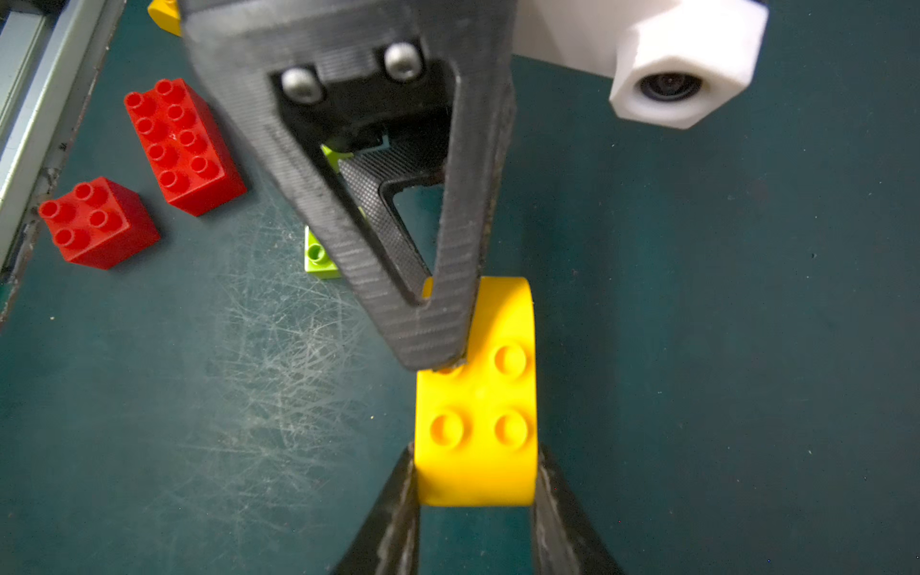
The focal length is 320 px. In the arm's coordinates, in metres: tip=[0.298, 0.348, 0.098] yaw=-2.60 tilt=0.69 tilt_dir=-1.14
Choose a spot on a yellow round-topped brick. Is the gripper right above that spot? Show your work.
Yellow round-topped brick: pixel (478, 413)
Where the gripper would land: (465, 467)
Gap right in the image ≈ 0.003 m
Gap up in the image ≈ 0.016 m
Image right, in the arm's axes = (cos(yaw), sin(yaw)) = (cos(-2.60), sin(-2.60)) = (-0.857, -0.516)
Image up, in the arm's axes = (-sin(yaw), cos(yaw)) = (0.516, -0.857)
Move = gap right × image right + gap up × image up = 0.003 × (-0.857, -0.516) + 0.016 × (0.516, -0.857) = (0.006, -0.015) m
Goal = tip + move = (0.298, 0.348) + (0.006, -0.015) = (0.304, 0.333) m
Distance to move = √(0.006² + (-0.015)²) = 0.016 m
Lined up (within 0.02 m)? 0.016 < 0.02, so yes
